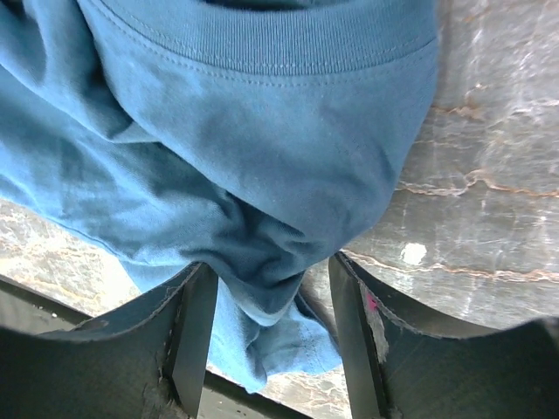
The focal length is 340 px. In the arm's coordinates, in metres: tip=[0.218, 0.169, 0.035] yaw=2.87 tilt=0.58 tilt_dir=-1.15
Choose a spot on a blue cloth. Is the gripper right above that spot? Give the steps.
Blue cloth: at (238, 140)
Spot straight below the gripper: (273, 257)
Error right in the picture: about -0.008 m
Error up in the picture: about 0.054 m
Picture right, in the arm's axes = (cos(yaw), sin(yaw)) = (cos(2.87), sin(2.87)) = (-0.963, 0.268)
Picture up, in the arm's axes = (-sin(yaw), cos(yaw)) = (-0.268, -0.963)
Move = error right * picture right + error up * picture up = -0.008 * (-0.963, 0.268) + 0.054 * (-0.268, -0.963) = (-0.007, -0.054) m
New position = tip + move = (0.218, 0.169) + (-0.007, -0.054) = (0.211, 0.115) m
Length of the move = sqrt((-0.007)^2 + (-0.054)^2) = 0.054 m
Lined up (within 0.02 m)? 0.054 >= 0.02, so no
